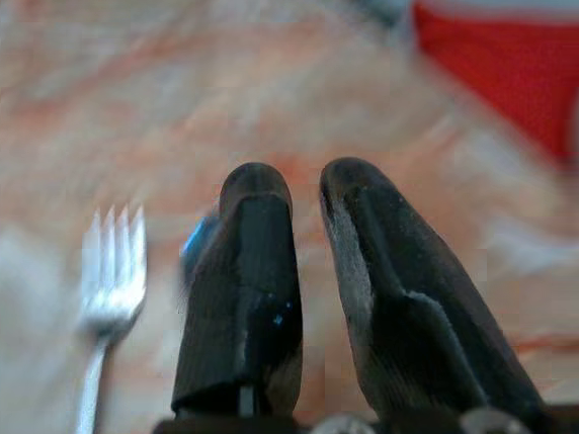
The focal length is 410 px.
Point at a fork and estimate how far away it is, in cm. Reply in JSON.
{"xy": [112, 285], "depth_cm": 16.0}
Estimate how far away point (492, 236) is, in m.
0.192
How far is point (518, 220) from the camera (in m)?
0.202
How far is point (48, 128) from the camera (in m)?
0.246
